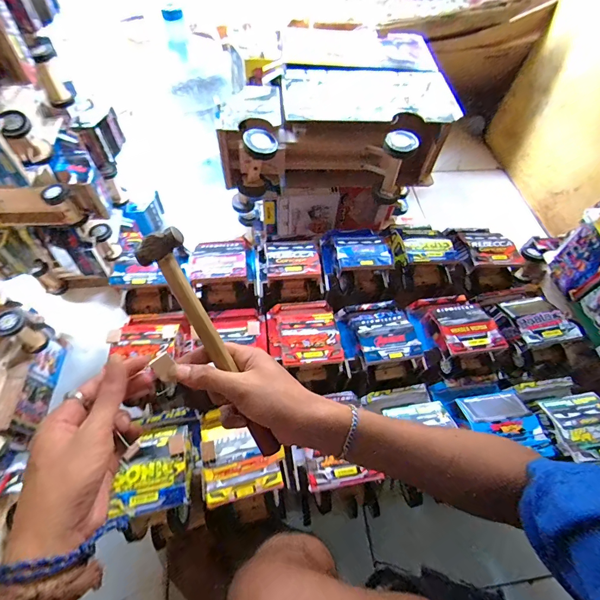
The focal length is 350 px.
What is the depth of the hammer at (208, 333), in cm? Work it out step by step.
Edges: (158, 232), (263, 456)
True size parallel to the image plane ≈ 23.6 cm
Size in pixels = sqrt((263 - 158)^2 + (456 - 232)^2) = 247 px
Depth = focal length * true size / size in pixels = 350 * 23.6 / 247 = 33.4 cm
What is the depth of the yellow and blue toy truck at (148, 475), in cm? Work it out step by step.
Edges: (156, 413), (139, 541)
True size parallel to the image plane ≈ 18.7 cm
Size in pixels = sqrt((156 - 139)^2 + (541 - 413)^2) = 129 px
Depth = focal length * true size / size in pixels = 350 * 18.7 / 129 = 50.7 cm
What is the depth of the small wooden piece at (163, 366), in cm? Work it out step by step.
Edges: (156, 356), (173, 381)
True size parallel to the image plane ≈ 2.8 cm
Size in pixels = sqrt((173 - 156)^2 + (381 - 356)^2) = 30 px
Depth = focal length * true size / size in pixels = 350 * 2.8 / 30 = 32.7 cm
